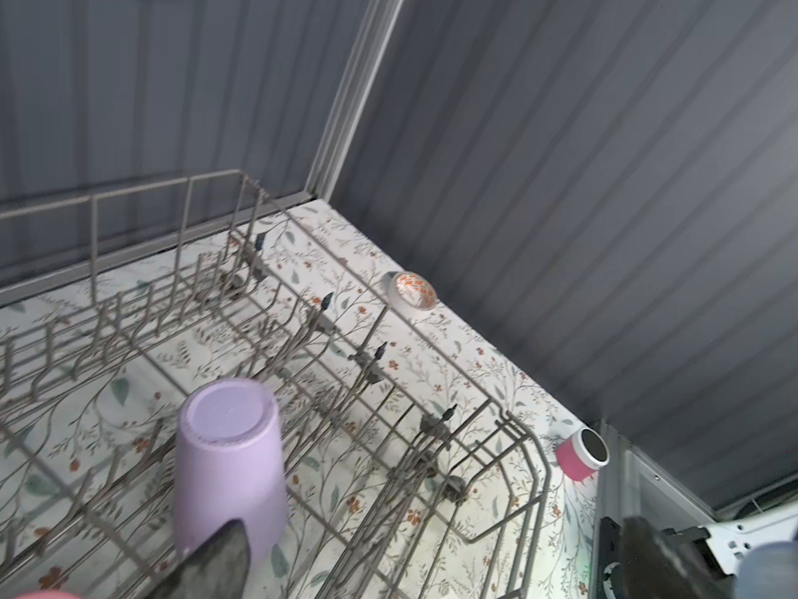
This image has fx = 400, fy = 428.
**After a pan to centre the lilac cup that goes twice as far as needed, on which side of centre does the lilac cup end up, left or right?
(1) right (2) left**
1

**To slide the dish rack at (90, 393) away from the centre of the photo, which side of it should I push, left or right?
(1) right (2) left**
1

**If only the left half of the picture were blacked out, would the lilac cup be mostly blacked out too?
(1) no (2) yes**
2

